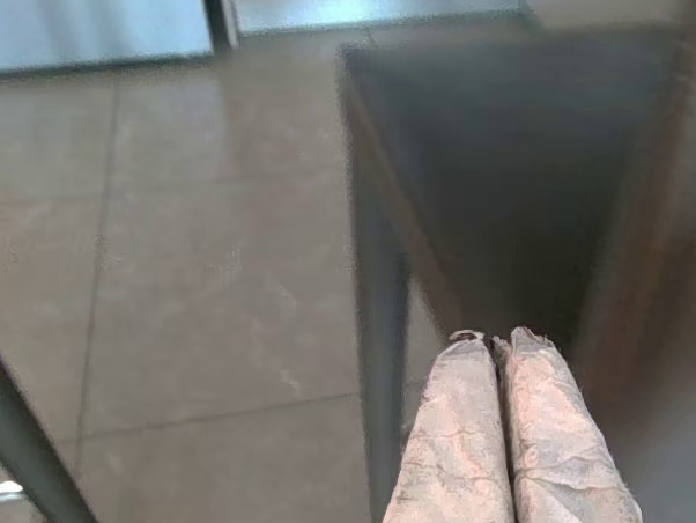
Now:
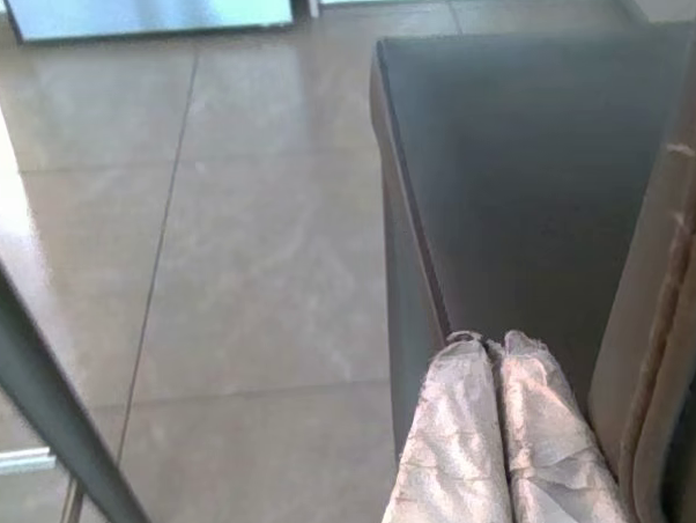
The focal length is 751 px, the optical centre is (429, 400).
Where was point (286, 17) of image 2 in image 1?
[206, 48]
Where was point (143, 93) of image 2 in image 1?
[66, 126]
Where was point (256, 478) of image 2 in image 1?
[216, 501]
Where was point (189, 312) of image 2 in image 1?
[133, 342]
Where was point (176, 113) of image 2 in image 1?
[101, 145]
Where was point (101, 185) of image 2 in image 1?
[30, 220]
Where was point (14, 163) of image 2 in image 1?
out of view
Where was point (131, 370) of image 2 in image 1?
[78, 403]
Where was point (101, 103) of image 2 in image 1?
[22, 138]
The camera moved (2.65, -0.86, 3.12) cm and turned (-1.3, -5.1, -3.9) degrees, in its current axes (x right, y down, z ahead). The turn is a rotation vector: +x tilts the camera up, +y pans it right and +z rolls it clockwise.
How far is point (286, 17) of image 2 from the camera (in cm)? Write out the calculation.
Match in image 1: (206, 48)
Lens distortion: small
Corrected for the turn = (206, 48) rotated by (1.3, 5.1, 3.9) degrees = (300, 23)
Shift in x = 300 − 286 = 14 px
Pixels from centre = 300 − 429 = -129 px
Depth = (focal length × move right − pixels from centre × move ahead) / shift = (751 × 2.65 − (-129) × 3.12) / 14 = (1990.15 − (-402.48)) / 14 = 2392.63 / 14 = 170.9 cm
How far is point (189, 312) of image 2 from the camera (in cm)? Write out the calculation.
Match in image 1: (133, 342)
Lens distortion: small
Corrected for the turn = (133, 342) rotated by (1.3, 5.1, 3.9) degrees = (212, 310)
Shift in x = 212 − 189 = 23 px
Pixels from centre = 212 − 429 = -217 px
Depth = (focal length × move right − pixels from centre × move ahead) / shift = (751 × 2.65 − (-217) × 3.12) / 23 = (1990.15 − (-677.04)) / 23 = 2667.19 / 23 = 116.0 cm
